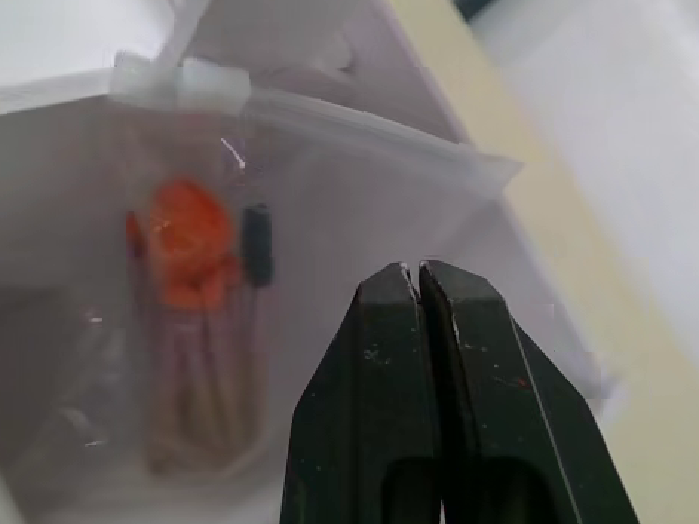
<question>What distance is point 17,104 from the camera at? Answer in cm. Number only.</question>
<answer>9.3</answer>
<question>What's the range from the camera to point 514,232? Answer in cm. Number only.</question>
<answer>16.4</answer>
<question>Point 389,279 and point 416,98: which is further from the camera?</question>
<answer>point 416,98</answer>
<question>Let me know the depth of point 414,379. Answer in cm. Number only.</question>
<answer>6.5</answer>
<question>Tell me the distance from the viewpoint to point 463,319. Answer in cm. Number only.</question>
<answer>7.2</answer>
